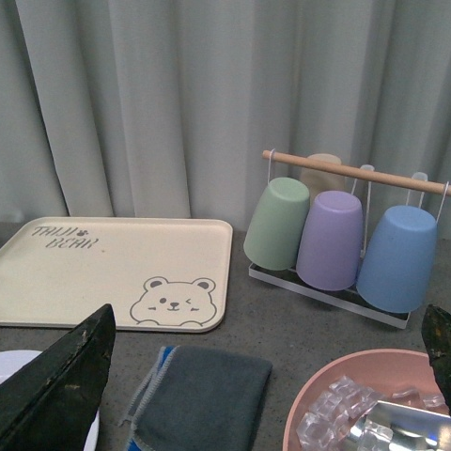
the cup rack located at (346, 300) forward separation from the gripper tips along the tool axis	311mm.
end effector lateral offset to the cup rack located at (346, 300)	146mm right.
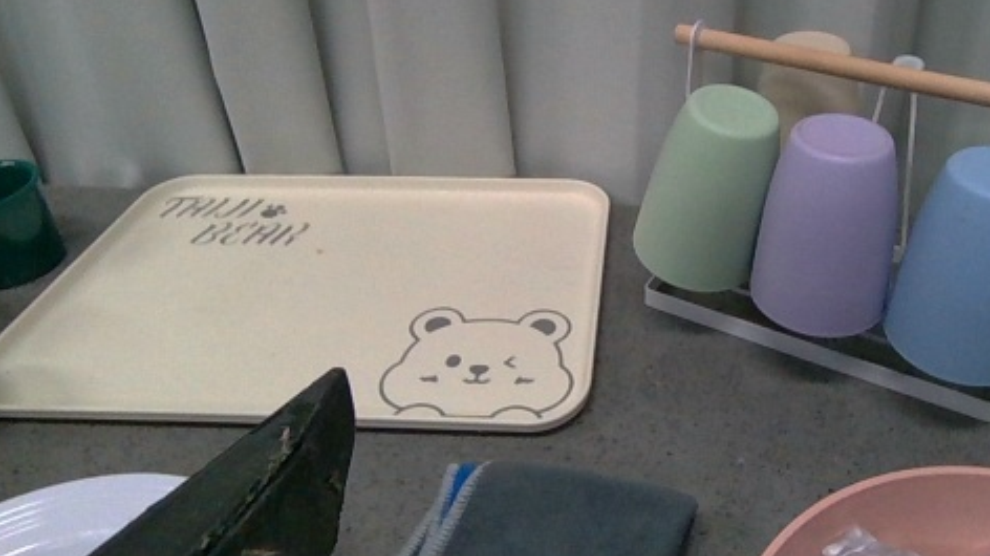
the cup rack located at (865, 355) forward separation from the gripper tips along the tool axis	311mm.
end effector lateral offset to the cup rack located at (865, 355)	143mm right.
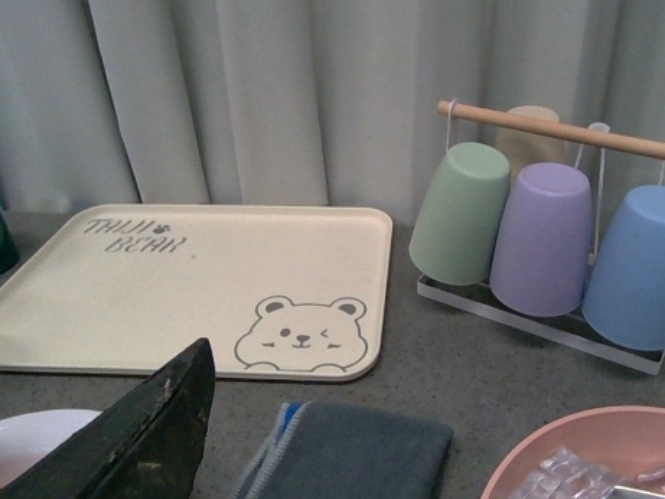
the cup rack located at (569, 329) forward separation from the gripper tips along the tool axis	311mm.
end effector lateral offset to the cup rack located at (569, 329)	145mm right.
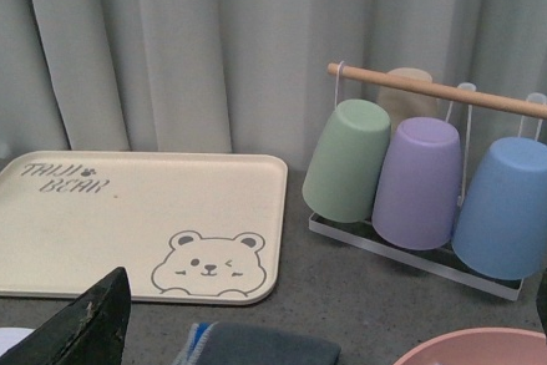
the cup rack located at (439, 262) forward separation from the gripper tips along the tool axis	310mm.
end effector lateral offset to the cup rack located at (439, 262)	148mm right.
